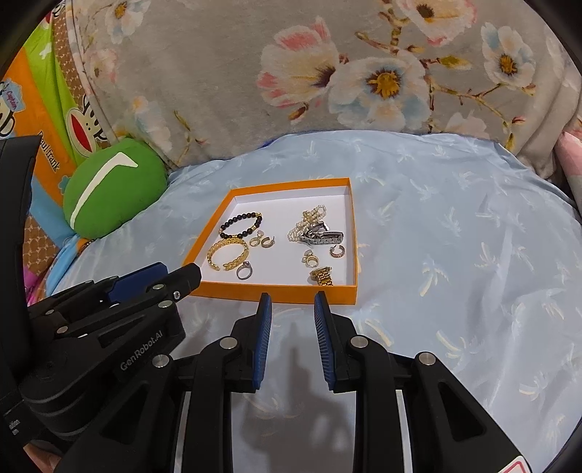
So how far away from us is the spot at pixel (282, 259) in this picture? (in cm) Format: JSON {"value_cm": 28.2}
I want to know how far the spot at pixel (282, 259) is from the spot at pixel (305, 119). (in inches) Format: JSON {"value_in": 13.5}
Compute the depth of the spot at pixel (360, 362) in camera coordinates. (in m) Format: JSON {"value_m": 0.069}
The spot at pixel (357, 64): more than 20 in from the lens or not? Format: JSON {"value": false}
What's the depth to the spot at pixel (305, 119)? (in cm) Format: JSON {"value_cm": 44.9}
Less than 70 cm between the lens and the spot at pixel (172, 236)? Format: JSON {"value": true}
